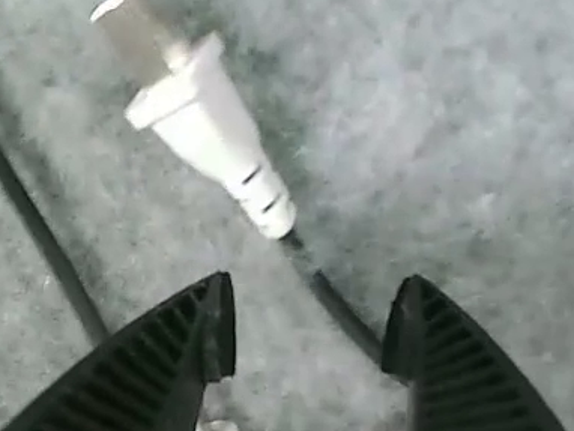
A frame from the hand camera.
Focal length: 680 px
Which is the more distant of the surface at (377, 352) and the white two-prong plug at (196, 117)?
surface at (377, 352)
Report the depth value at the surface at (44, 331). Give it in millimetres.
170
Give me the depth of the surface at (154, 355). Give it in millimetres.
106
